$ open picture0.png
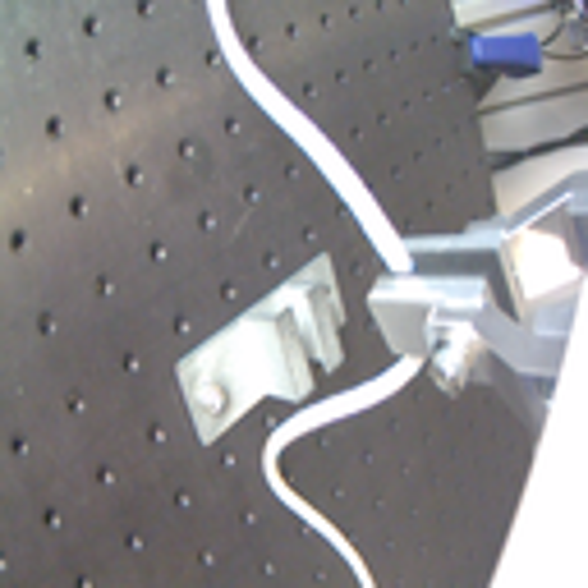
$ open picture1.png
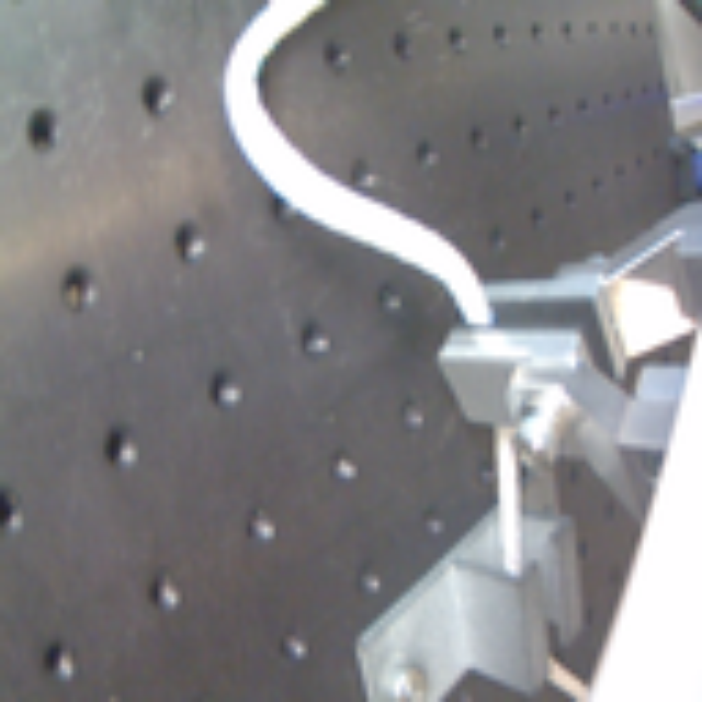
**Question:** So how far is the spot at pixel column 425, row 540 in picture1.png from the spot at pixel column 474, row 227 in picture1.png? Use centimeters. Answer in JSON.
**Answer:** {"result_cm": 7}

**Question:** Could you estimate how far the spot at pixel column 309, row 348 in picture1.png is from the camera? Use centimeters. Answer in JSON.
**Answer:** {"result_cm": 14}

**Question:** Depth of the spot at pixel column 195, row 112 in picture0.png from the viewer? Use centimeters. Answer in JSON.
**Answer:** {"result_cm": 20}

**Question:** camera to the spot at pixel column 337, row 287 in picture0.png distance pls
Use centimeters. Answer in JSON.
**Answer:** {"result_cm": 24}

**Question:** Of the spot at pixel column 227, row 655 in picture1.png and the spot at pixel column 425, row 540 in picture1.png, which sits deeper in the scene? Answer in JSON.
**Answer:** {"result": "spot at pixel column 425, row 540 in picture1.png"}

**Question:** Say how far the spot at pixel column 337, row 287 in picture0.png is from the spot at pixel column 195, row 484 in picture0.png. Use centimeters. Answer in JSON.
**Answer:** {"result_cm": 10}

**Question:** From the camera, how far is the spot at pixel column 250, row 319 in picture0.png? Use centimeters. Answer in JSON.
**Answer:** {"result_cm": 20}

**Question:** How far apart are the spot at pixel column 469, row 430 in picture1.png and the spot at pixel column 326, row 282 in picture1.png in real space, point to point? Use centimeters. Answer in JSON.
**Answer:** {"result_cm": 6}

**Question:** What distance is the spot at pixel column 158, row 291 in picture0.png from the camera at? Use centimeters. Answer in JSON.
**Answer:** {"result_cm": 19}

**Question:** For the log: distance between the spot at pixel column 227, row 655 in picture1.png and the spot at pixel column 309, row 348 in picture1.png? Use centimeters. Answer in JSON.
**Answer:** {"result_cm": 6}

